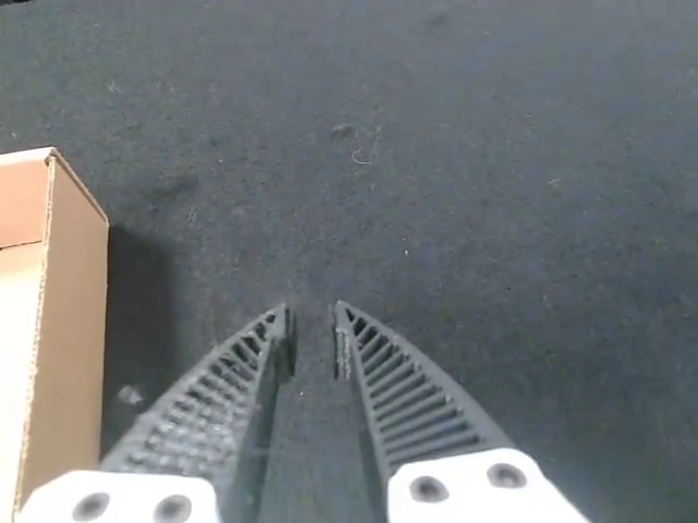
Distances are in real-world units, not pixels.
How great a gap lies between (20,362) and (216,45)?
20.9 cm

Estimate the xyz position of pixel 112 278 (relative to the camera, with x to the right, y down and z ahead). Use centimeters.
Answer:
(-10.4, 1.1, 22.5)

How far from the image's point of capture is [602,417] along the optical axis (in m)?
0.18

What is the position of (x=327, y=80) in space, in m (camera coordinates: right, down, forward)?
(-0.009, -0.101, 0.285)

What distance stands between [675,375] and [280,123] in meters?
0.21

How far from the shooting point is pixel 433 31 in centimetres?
30.2

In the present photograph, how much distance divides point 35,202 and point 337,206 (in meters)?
0.13

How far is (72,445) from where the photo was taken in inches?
6.42

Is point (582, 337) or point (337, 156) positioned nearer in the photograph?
point (582, 337)

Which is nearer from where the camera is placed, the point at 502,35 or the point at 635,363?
the point at 635,363

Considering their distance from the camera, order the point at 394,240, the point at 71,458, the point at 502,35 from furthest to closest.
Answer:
the point at 502,35 > the point at 394,240 > the point at 71,458

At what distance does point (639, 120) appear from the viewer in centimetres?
25.5

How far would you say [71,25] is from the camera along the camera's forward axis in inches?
12.95

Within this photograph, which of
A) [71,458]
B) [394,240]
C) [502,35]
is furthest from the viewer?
[502,35]

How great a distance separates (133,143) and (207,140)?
0.04 m

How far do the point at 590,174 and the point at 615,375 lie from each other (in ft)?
0.33

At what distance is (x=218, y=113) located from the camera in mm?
276

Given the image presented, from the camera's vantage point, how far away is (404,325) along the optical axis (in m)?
0.20

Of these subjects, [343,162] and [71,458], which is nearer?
[71,458]

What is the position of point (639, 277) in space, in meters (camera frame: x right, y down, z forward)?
(0.124, 0.009, 0.208)

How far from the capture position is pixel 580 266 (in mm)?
213

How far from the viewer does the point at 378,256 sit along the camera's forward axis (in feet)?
0.73

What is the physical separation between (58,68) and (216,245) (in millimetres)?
176
